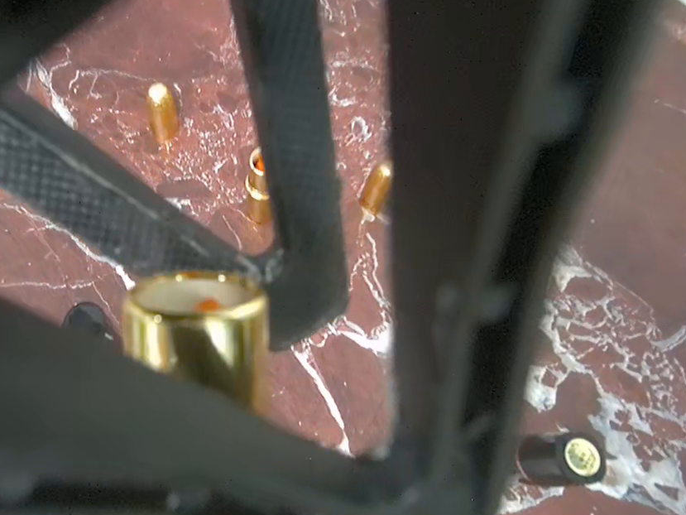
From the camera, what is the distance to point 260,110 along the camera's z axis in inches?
3.05

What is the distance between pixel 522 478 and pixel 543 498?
0.044 ft

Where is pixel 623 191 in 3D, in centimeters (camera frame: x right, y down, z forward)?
(15.9, -3.8, 39.1)

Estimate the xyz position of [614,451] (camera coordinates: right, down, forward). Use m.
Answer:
(0.130, 0.091, 0.337)

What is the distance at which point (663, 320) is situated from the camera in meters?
0.37

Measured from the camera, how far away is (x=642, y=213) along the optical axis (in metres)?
0.39

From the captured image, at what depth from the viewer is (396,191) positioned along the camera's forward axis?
0.05m

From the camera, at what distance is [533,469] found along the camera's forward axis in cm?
26.7

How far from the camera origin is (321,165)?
0.276 ft

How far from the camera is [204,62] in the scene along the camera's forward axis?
1.235 feet

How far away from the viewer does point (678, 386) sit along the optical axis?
355 mm

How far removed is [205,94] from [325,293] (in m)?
0.31

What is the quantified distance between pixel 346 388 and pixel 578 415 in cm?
11.9
